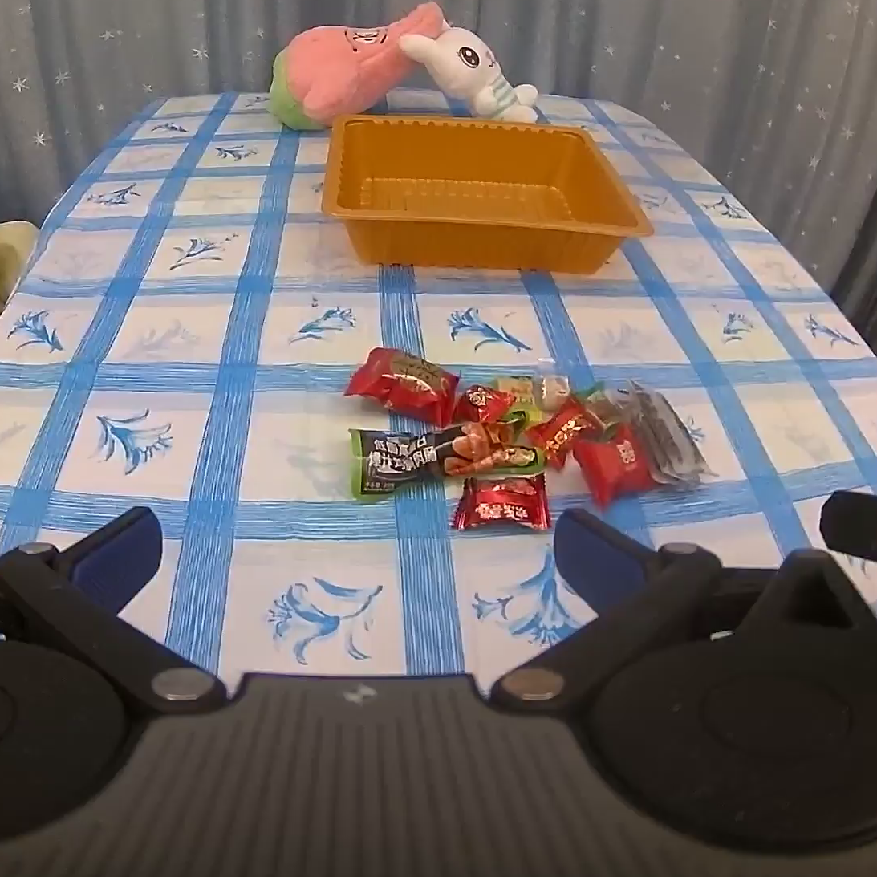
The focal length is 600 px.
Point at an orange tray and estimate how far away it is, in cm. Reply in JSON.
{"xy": [422, 191], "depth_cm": 59.6}
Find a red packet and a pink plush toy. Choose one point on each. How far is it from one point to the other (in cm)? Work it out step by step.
Red packet: at (404, 383), depth ≈ 36.0 cm
Pink plush toy: at (333, 71), depth ≈ 65.3 cm
Offset in the image plane ≈ 36.6 cm
Depth offset = 65.3 - 36.0 = 29.3 cm
Straight-line distance = sqrt(offset in the image plane^2 + depth offset^2) = sqrt(36.6^2 + 29.3^2) = 46.9 cm
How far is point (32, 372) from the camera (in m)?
0.400
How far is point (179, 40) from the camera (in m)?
0.844
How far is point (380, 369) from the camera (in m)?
0.368
